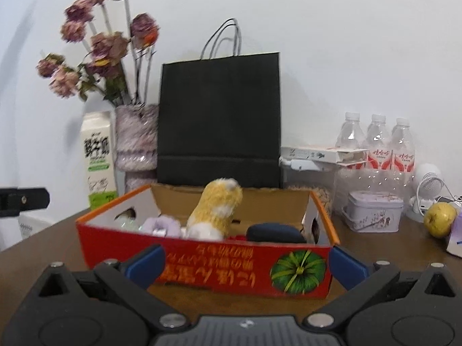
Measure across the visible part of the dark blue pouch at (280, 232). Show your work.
Real size ~ 6.4 cm
Edges: (246, 232), (301, 233)
Size in pixels = sqrt((301 - 246)**2 + (233 - 232)**2) = 55 px
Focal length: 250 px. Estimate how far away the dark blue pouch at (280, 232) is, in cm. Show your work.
Depth = focal length * real size / size in pixels = 250 * 6.4 / 55 = 29.1 cm
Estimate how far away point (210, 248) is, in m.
0.250
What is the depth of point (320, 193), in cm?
46.0
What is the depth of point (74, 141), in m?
0.669
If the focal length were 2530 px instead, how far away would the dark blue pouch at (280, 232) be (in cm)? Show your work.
Depth = focal length * real size / size in pixels = 2530 * 6.4 / 55 = 294.4 cm
